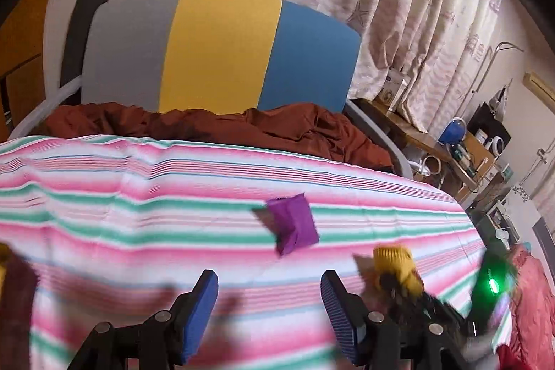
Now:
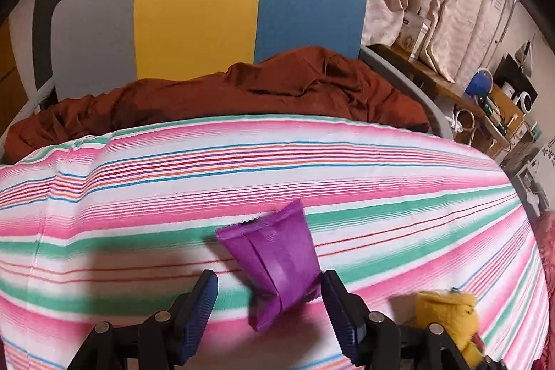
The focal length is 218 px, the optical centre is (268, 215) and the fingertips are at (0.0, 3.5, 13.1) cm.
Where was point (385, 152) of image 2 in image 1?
[352, 180]
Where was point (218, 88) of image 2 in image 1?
[248, 127]
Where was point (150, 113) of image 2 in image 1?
[202, 134]
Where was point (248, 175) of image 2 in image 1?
[272, 183]
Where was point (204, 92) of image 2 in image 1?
[238, 128]
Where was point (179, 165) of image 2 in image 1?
[230, 170]
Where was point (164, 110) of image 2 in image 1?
[213, 134]
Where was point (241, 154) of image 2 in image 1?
[265, 170]
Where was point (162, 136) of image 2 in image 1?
[214, 151]
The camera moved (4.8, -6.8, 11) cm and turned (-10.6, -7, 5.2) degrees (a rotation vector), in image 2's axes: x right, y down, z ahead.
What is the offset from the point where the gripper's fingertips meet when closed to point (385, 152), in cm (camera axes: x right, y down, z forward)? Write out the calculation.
Match in image 1: (352, 180)
Lens distortion: too large to triangulate
Estimated depth ≈ 21.2 cm
Right of the camera ≈ 13.1 cm
Down from the camera ≈ -7.1 cm
Offset = (right, down, depth) - fingertips = (13.1, -7.1, 21.2) - (0.0, 3.5, 13.1) = (13.1, -10.6, 8.1) cm
Between the fingers? no
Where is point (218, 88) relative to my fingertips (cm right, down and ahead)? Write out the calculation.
Match in image 1: (248, 127)
Lens distortion: too large to triangulate
Estimated depth ≈ 21.6 cm
Right of the camera ≈ -5.8 cm
Down from the camera ≈ -14.6 cm
Offset = (right, down, depth) - fingertips = (-5.8, -14.6, 21.6) - (0.0, 3.5, 13.1) = (-5.8, -18.1, 8.5) cm
Between the fingers? no
